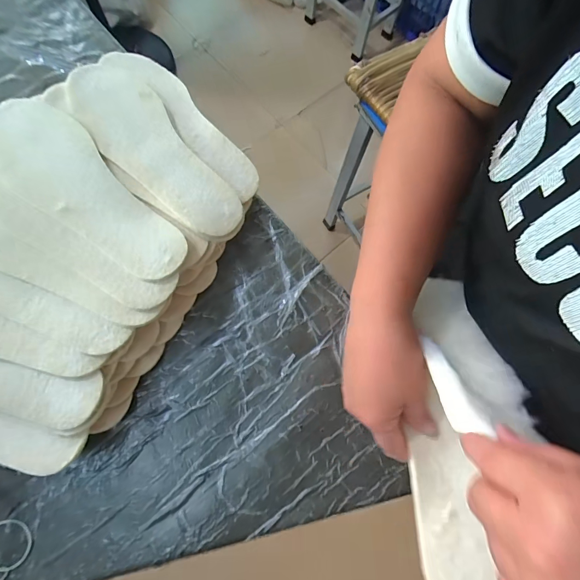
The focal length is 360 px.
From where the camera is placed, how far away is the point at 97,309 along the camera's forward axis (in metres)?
0.323

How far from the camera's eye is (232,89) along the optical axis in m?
1.418

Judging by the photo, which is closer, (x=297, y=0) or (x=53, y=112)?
(x=53, y=112)

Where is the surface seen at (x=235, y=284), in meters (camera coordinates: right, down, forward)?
(-0.061, -0.006, 0.399)

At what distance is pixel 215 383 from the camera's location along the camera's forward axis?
1.220 ft

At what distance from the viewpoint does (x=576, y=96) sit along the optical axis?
0.575 feet

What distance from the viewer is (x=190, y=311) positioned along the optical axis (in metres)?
0.383

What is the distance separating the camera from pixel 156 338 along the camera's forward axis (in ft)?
1.193

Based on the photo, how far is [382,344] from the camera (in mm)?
274

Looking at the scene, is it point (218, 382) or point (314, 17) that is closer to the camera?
point (218, 382)

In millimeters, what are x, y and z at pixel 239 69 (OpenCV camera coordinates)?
(-202, -890, 1444)

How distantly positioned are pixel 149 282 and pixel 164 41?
1.393 metres

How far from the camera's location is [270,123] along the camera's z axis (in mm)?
1325

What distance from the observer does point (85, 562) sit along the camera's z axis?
12.82 inches

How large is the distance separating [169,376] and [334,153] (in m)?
1.260

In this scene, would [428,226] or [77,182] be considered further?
[77,182]

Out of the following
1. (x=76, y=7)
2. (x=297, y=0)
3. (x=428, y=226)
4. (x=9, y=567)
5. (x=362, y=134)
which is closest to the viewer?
(x=428, y=226)

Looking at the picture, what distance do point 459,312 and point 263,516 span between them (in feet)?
0.877

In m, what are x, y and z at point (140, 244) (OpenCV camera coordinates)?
(-0.141, -0.043, 0.338)

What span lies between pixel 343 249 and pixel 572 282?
3.615 feet

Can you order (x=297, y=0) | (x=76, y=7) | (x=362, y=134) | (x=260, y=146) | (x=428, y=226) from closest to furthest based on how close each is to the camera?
1. (x=428, y=226)
2. (x=76, y=7)
3. (x=362, y=134)
4. (x=260, y=146)
5. (x=297, y=0)

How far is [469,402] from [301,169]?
1272mm
